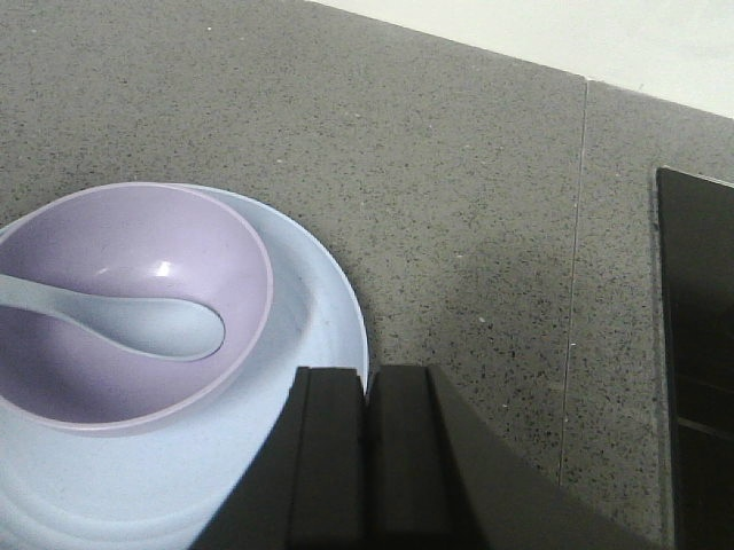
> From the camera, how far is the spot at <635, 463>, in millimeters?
308 millimeters.
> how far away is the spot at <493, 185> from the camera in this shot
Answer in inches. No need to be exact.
17 inches.
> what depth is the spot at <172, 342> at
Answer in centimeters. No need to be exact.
30 centimeters.
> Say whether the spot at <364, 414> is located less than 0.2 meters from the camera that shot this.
Yes.
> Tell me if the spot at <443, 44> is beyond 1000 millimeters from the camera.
No.
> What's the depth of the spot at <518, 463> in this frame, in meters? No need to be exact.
0.08 meters.
